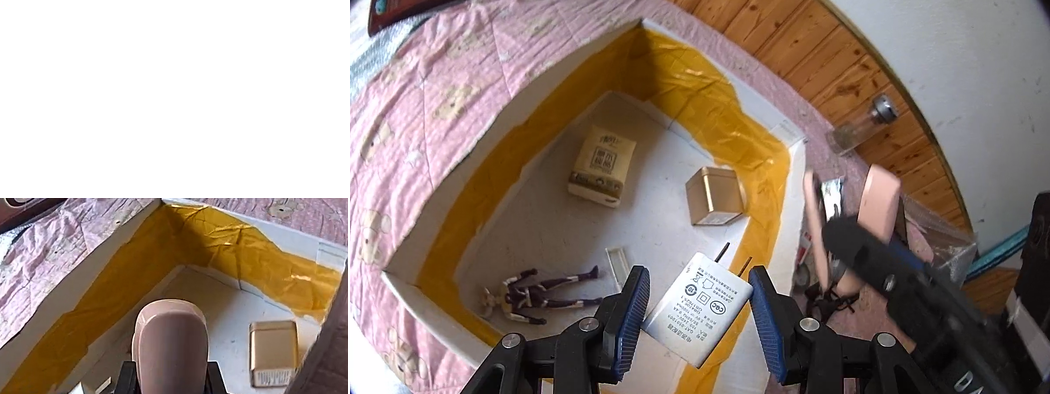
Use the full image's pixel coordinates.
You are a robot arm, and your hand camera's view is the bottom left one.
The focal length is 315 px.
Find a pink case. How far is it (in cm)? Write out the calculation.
Location: (171, 377)
Endpoints: (138, 378), (205, 378)
Apparent size = 205 - 138 = 67 px
Real size ≈ 2.2 cm
Depth = focal length × real size / apparent size = 315 × 2.2 / 67 = 10.3 cm
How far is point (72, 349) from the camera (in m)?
0.335
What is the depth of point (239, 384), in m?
0.305
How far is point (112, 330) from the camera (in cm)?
37.1
